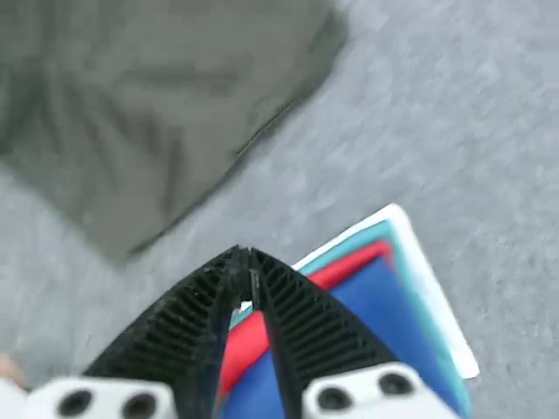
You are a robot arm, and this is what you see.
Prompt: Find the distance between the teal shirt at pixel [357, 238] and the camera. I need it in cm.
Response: 29.0

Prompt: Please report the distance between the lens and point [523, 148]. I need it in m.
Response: 0.325

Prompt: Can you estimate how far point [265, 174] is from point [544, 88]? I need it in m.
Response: 0.236

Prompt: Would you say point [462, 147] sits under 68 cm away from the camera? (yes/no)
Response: Yes.

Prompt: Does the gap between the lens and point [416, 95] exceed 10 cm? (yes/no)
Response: Yes.

